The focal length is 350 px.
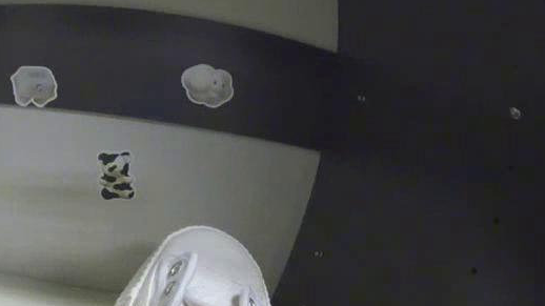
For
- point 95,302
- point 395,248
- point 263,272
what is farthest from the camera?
point 263,272

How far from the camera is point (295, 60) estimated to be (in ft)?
1.092

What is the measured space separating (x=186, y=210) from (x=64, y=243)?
0.128m

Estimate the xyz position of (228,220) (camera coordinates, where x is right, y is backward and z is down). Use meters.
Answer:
(-0.042, -0.328, 0.075)

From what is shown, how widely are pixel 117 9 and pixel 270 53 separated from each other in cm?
15.0

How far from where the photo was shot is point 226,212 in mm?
326

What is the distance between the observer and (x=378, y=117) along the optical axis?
27.8 cm

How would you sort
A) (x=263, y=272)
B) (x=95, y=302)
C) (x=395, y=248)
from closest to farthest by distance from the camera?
(x=395, y=248)
(x=95, y=302)
(x=263, y=272)

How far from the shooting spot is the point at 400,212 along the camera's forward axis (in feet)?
0.755

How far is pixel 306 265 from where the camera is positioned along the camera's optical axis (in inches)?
12.80

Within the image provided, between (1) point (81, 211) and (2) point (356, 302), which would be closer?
(2) point (356, 302)

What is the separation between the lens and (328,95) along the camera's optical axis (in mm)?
352

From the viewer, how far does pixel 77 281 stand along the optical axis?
0.276 meters

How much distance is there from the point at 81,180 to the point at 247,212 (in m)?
0.167

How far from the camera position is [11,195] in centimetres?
24.0

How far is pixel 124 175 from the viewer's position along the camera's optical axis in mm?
283

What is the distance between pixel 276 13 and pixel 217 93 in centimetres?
11.8

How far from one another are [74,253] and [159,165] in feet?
0.440

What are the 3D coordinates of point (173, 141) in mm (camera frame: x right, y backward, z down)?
(-90, -296, -12)

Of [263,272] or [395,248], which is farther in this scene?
[263,272]

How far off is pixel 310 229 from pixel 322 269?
0.053m

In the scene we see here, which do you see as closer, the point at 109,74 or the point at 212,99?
the point at 109,74

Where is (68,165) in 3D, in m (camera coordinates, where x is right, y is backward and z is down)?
(-0.181, -0.261, 0.010)
